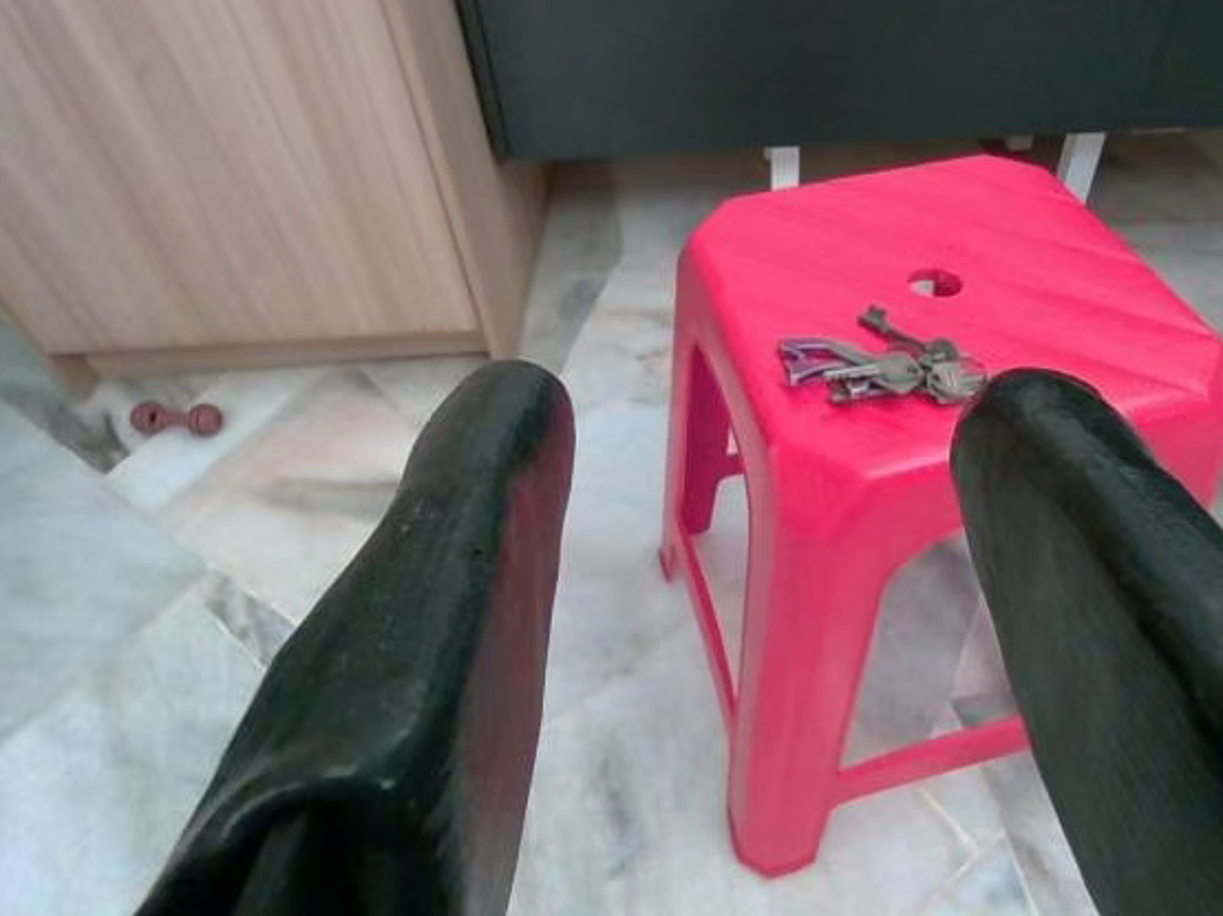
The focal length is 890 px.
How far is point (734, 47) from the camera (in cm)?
99.6
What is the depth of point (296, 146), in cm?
88.9
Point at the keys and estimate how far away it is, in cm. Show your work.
Position in the image: (881, 367)
Edges: (780, 353), (969, 357)
Span in pixels = √((969 - 780)² + (357 - 353)²) = 189 px
True span ≈ 10.0 cm
Depth = focal length × true span / span in pixels = 890 × 10.0 / 189 = 47.1 cm
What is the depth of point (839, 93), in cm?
103.9
